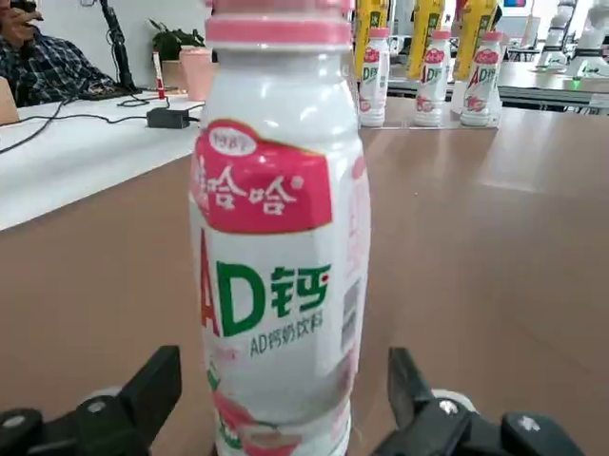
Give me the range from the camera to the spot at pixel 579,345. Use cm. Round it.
25 cm

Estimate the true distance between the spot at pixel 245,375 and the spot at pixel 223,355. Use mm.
10 mm

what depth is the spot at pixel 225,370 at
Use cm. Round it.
13 cm

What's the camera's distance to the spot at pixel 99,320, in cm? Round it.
26 cm

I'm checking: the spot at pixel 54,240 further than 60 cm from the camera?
No

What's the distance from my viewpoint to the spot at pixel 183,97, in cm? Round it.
120 cm

